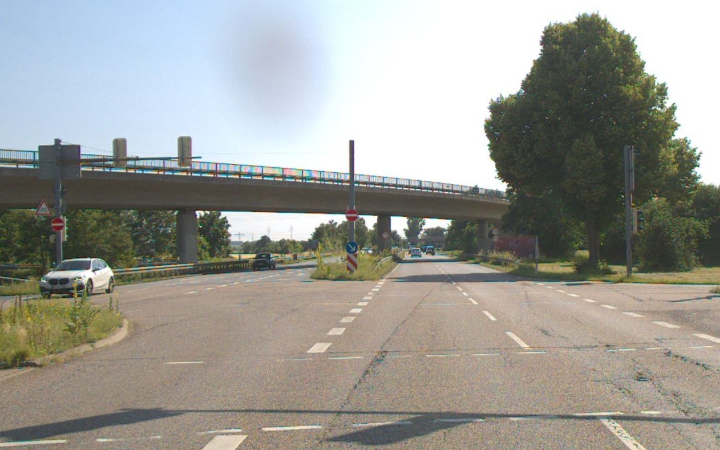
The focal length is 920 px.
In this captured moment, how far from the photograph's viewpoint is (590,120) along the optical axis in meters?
53.2

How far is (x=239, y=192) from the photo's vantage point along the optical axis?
77737 mm

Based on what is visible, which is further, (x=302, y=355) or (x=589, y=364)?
(x=302, y=355)

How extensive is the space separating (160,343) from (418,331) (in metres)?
4.74

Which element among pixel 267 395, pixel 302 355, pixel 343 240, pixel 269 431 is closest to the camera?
pixel 269 431

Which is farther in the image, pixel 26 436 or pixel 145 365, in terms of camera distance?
pixel 145 365

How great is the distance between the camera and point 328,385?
409 inches

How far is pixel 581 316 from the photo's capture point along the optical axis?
68.0ft

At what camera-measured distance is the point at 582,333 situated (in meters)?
16.5

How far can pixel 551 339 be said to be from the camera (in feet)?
51.4

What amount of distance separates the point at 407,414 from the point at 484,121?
47.9m

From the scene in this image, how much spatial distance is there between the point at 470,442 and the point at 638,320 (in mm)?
13311

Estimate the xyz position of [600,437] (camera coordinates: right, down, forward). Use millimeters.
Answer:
(1972, 1659, 7391)

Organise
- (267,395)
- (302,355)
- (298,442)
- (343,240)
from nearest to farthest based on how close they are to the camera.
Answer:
1. (298,442)
2. (267,395)
3. (302,355)
4. (343,240)

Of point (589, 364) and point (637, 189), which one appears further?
point (637, 189)

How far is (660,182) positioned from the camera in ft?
165

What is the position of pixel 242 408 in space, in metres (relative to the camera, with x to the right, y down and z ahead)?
(-1.12, 1.67, 8.92)

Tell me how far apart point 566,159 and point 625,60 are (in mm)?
7249

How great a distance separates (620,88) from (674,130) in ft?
23.0

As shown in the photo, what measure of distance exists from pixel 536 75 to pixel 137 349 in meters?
43.6

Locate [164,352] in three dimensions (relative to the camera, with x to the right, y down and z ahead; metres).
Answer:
(-2.86, 1.79, 13.82)

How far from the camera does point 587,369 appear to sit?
11590 mm

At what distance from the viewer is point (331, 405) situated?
29.4 ft
